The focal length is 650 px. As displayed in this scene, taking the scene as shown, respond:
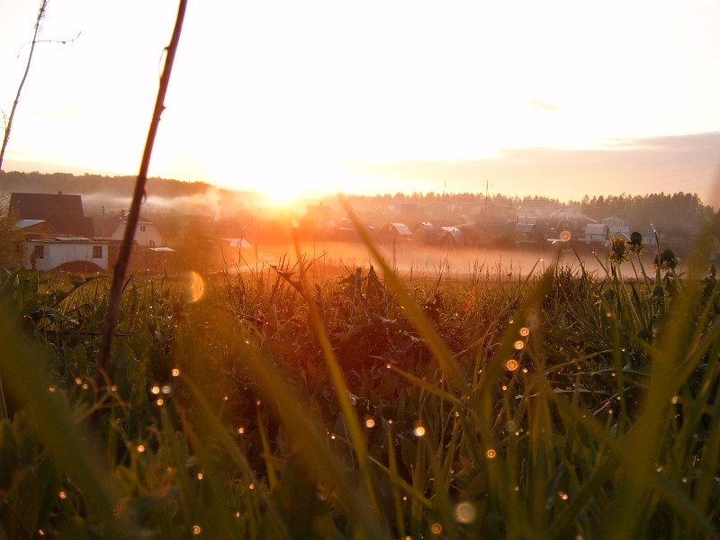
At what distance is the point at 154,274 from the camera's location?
25.8 feet

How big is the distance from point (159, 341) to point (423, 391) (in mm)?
1326

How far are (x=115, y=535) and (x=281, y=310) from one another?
2.87 metres

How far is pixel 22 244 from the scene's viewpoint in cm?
3378

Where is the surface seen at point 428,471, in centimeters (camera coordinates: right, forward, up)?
(17, 157, -49)

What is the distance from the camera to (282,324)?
127 inches

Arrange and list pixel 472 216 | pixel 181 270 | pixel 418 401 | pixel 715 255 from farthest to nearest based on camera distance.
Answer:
pixel 472 216
pixel 181 270
pixel 715 255
pixel 418 401

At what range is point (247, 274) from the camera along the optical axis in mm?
5871

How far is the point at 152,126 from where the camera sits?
1180mm

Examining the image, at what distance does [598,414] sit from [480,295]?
2.66m

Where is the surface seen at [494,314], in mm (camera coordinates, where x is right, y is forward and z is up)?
(859, 4137, -284)

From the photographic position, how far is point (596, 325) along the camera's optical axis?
329 centimetres

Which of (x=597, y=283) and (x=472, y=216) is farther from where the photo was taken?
(x=472, y=216)

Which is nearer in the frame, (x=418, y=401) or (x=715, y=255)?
(x=418, y=401)

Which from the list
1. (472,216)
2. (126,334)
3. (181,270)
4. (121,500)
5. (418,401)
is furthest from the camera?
(472,216)

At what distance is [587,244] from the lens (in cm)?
2675

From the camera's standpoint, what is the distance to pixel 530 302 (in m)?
1.10

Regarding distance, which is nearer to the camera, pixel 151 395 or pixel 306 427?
pixel 306 427

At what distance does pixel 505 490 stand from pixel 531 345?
7.63ft

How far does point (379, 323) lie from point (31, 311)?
1.49 m

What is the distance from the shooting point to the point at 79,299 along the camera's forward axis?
4359mm

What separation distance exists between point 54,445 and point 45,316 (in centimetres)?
217

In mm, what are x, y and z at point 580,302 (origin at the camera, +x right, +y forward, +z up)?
(1404, 4137, -210)
